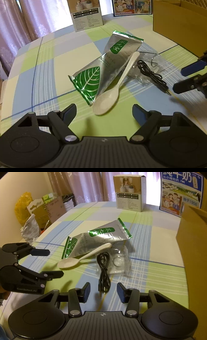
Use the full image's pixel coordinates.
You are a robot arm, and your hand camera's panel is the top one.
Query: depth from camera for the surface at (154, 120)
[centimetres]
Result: 8.2
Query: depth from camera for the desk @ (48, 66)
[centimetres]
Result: 31.7
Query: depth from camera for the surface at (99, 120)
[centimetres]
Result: 19.2
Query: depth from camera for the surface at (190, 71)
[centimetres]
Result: 15.7
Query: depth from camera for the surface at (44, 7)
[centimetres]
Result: 95.2
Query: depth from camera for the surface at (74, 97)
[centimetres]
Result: 23.1
